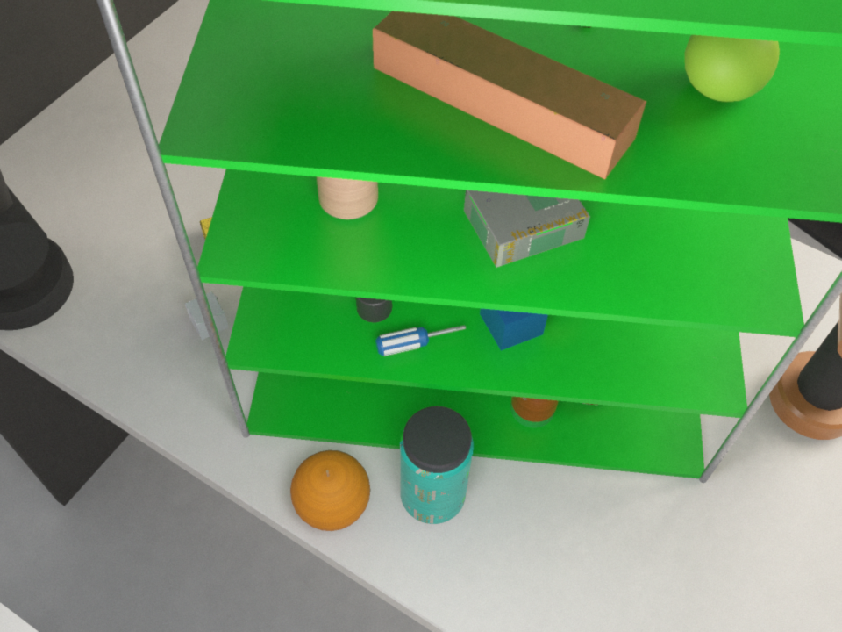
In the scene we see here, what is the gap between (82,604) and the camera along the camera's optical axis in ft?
5.705

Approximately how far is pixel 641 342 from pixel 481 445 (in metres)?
0.217

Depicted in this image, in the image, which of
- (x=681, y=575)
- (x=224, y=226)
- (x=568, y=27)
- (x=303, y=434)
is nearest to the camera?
(x=568, y=27)

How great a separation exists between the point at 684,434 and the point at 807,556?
0.177m

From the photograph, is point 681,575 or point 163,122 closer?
point 681,575

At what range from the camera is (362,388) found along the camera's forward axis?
3.441ft

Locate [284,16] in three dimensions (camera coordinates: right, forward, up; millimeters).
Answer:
(-110, 729, 241)

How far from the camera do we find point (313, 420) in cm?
102.5

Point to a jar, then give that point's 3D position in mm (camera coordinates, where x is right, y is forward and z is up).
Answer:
(435, 464), at (14, 849, -139)

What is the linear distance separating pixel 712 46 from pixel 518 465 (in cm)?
52.1

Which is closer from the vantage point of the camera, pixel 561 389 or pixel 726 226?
pixel 726 226

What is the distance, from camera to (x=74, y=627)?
1.715m

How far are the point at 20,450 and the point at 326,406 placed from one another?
86.3 cm

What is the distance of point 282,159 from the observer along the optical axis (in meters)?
0.645

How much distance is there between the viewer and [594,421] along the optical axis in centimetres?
103.1

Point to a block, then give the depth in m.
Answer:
(198, 319), 1.064 m

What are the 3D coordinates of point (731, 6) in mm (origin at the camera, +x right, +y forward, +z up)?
(177, 516, 176)

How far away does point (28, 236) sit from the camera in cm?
100.7

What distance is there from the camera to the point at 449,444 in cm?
86.1
